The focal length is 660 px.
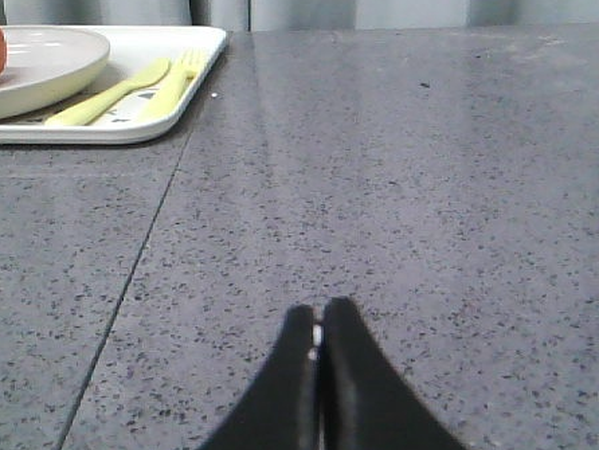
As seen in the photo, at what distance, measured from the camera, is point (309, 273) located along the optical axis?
28.8 cm

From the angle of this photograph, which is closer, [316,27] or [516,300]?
[516,300]

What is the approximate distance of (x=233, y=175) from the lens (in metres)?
0.375

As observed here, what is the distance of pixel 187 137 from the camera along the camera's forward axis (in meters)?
0.425

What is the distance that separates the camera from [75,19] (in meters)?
0.705

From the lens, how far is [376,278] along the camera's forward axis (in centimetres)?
28.3

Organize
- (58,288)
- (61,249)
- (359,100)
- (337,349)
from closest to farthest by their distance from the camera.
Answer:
1. (337,349)
2. (58,288)
3. (61,249)
4. (359,100)

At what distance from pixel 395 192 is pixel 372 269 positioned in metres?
0.074

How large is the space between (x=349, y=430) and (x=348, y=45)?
1.889 ft

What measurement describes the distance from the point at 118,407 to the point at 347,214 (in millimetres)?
150

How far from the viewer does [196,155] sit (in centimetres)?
40.1

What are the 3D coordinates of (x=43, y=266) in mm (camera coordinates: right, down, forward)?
(-112, 18, 297)

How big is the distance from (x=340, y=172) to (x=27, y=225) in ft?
0.542

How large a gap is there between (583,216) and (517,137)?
0.331 feet

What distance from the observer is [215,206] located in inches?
13.53

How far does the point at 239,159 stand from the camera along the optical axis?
39.3 centimetres

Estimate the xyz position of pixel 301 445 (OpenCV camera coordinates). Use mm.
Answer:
(0, 24, 74)

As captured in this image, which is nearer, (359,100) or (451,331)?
(451,331)

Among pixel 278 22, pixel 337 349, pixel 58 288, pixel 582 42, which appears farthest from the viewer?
pixel 278 22

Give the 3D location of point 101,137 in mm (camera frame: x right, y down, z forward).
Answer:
(-121, -53, 404)

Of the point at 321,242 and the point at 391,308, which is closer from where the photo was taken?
the point at 391,308

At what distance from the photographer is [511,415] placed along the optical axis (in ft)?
0.710

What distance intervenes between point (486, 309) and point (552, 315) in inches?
0.97
